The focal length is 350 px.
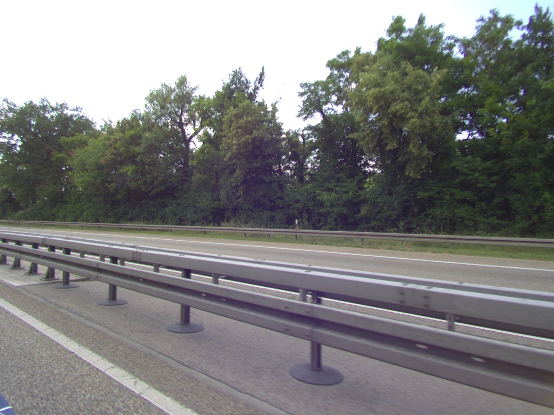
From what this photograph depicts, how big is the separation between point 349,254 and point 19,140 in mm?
56642

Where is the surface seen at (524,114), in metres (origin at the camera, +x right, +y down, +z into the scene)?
(11.26, -4.12, 16.71)

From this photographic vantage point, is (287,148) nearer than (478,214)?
No

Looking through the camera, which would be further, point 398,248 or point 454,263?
point 398,248

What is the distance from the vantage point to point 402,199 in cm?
1899

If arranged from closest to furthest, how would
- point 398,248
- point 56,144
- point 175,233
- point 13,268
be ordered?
1. point 13,268
2. point 398,248
3. point 175,233
4. point 56,144

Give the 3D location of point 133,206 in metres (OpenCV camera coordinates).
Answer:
(-15.24, -0.10, 35.63)

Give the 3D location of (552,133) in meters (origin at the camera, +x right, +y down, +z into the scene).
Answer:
(11.69, -3.06, 15.68)

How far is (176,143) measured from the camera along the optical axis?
3568 centimetres

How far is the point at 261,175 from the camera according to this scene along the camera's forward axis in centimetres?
2458

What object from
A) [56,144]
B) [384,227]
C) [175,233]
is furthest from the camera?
[56,144]

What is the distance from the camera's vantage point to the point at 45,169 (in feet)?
186

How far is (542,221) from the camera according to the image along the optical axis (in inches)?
639

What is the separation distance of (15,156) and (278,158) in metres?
41.8

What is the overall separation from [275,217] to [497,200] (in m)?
12.7

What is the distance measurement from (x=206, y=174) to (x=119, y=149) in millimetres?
12823

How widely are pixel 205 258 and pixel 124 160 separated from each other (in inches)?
1041

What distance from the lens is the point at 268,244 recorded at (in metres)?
19.8

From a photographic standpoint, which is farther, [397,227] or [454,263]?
[397,227]

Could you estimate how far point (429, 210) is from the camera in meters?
18.7

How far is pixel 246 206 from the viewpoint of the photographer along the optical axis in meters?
24.9

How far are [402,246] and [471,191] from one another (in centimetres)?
474

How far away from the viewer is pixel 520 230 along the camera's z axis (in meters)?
16.4
